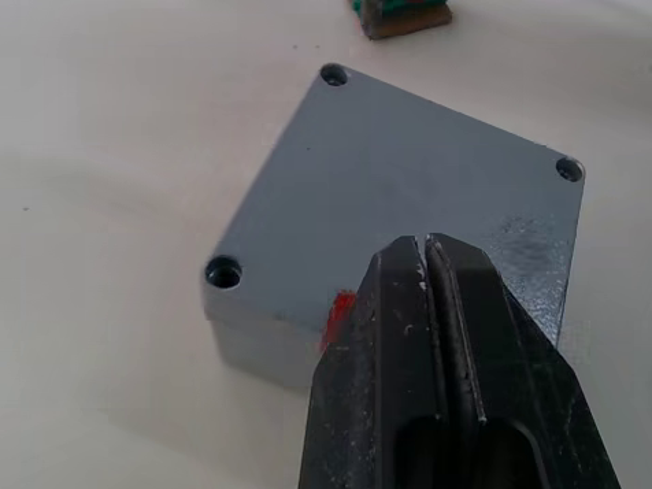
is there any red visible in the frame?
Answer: Yes, a small red patch.
If I'm looking through this camera, how far away is the surface at (497,160) (centimetres)? Use a full sentence.
Answer: The distance between the lens and the surface at (497,160) is 13.7 cm.
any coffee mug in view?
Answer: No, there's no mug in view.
How far does the surface at (292,178) sit from the lid at (406,204) (centimetres)? Use a full sentence.
Answer: The real-world distance between the lid at (406,204) and the surface at (292,178) is approximately 2.7 cm.
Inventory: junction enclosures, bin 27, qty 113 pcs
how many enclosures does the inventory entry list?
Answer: It lists 113 pcs.
I'd like the distance from the camera to the lid at (406,204). (Unit: centimetres) Use a full sentence.
Answer: The lid at (406,204) has a depth from the camera of 12.6 cm.
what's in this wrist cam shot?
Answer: A black gripper over a grey square box with holes at its corners, sitting on a pale surface.
How do the surface at (229,415) and the surface at (292,178) compare, which is closer to the camera? Use a full sentence.
Answer: Between the surface at (229,415) and the surface at (292,178), the one closer to the camera is the surface at (292,178).
